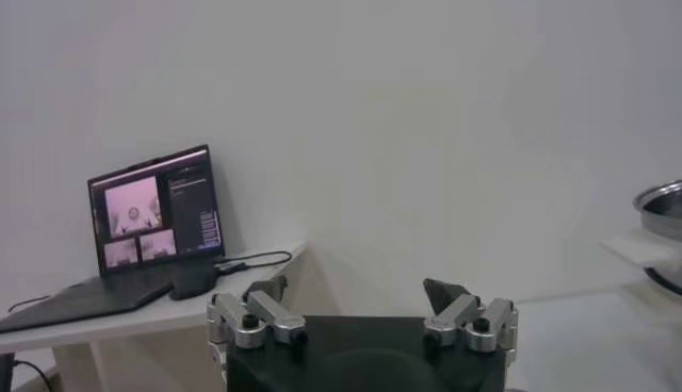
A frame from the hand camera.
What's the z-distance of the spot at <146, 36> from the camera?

Maybe 0.819 m.

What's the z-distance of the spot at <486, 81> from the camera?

Maybe 0.670 m.

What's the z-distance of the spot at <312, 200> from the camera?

Maybe 0.768 m.

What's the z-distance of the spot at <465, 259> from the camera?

Maybe 0.714 m.

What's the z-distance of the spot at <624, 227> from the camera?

Maybe 0.648 m.

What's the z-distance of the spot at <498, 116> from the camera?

Maybe 0.672 m.

